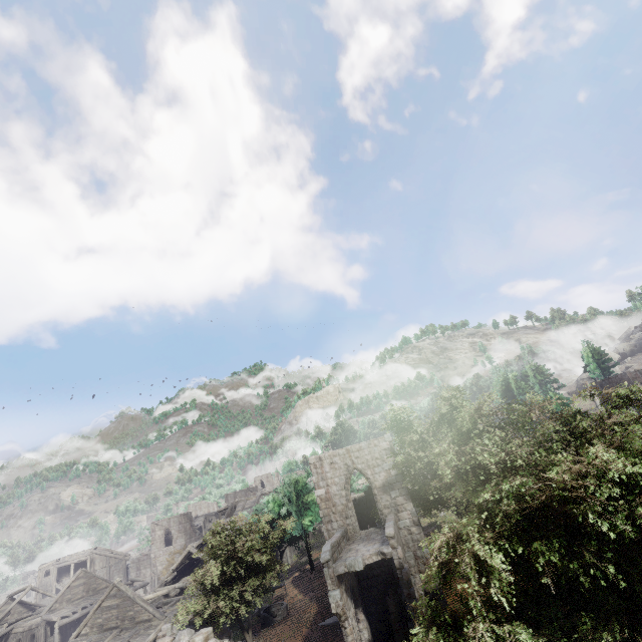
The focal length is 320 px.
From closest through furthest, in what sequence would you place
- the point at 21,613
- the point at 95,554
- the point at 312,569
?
the point at 312,569
the point at 21,613
the point at 95,554

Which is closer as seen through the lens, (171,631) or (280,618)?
(171,631)

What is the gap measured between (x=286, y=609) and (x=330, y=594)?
41.2 feet

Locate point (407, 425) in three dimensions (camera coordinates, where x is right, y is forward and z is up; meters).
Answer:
(6.38, 23.61, -7.71)

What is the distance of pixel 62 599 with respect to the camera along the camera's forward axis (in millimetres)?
36844

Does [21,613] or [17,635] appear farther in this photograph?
[21,613]

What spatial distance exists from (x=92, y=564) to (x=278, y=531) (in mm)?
56778

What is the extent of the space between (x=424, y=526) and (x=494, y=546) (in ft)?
97.5

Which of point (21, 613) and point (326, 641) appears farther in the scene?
point (21, 613)

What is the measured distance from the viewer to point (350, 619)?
49.6 feet

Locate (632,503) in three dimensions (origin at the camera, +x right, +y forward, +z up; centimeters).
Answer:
(637, 656, -372)

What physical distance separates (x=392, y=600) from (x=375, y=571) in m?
1.76

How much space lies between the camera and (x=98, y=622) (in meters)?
25.4

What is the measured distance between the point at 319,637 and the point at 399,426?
13718mm

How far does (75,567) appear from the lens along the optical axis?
5559 cm

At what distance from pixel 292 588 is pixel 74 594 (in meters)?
30.1

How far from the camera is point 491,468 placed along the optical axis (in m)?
8.56

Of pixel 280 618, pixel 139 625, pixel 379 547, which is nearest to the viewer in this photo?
pixel 379 547

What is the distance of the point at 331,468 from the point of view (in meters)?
22.3

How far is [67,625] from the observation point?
35969mm

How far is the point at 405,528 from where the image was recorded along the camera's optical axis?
65.8 feet

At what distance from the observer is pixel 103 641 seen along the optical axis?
78.0ft

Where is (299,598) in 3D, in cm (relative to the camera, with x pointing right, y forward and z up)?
(-172, 2558, -2210)
